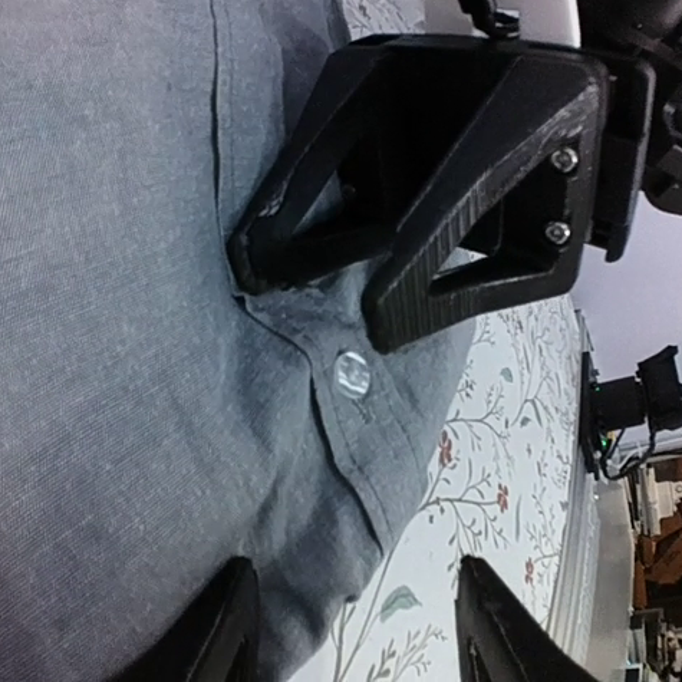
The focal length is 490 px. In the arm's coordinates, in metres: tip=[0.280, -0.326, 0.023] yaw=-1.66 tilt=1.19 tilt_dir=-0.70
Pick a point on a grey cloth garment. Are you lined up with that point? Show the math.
Grey cloth garment: at (121, 424)
Spot straight below the gripper: (296, 574)
Gap right in the picture: about -0.046 m
Gap up in the picture: about 0.026 m
Picture right, in the arm's axes = (cos(yaw), sin(yaw)) = (cos(-1.66), sin(-1.66)) = (-0.089, -0.996)
Picture up, in the arm's axes = (-sin(yaw), cos(yaw)) = (0.996, -0.089)
Move = gap right * picture right + gap up * picture up = -0.046 * (-0.089, -0.996) + 0.026 * (0.996, -0.089) = (0.030, 0.044) m
Goal = tip + move = (0.280, -0.326) + (0.030, 0.044) = (0.310, -0.282) m
Distance to move = sqrt(0.030^2 + 0.044^2) = 0.053 m
Lined up (within 0.02 m)? 0.053 >= 0.02, so no
